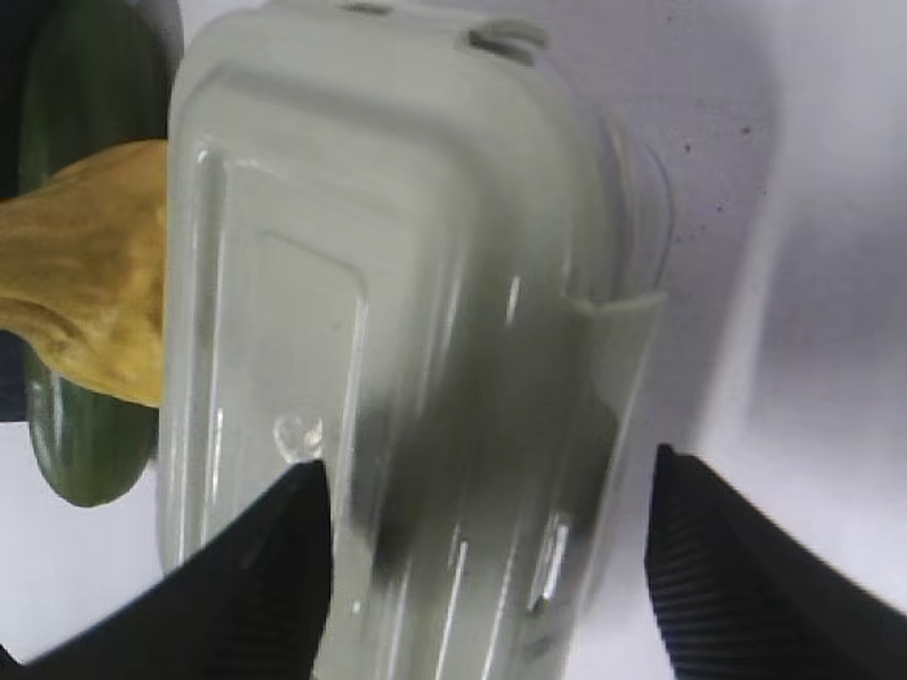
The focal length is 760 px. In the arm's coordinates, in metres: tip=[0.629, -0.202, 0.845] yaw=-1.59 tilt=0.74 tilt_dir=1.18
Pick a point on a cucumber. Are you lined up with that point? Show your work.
Cucumber: pixel (98, 84)
Going straight down, the gripper lands at: (491, 501)
Offset right in the image ≈ -0.176 m
Offset up in the image ≈ 0.083 m
Image right, in the arm's axes = (cos(yaw), sin(yaw)) = (cos(-1.59), sin(-1.59)) = (-0.019, -1.000)
Image up, in the arm's axes = (-sin(yaw), cos(yaw)) = (1.000, -0.019)
Move = offset right · image right + offset up · image up = -0.176 · (-0.019, -1.000) + 0.083 · (1.000, -0.019) = (0.086, 0.174) m
New position = tip + move = (0.629, -0.202) + (0.086, 0.174) = (0.715, -0.028) m
Length of the move = √(0.086² + 0.174²) = 0.194 m
Lined up (within 0.02 m)? 0.194 ≥ 0.02, so no
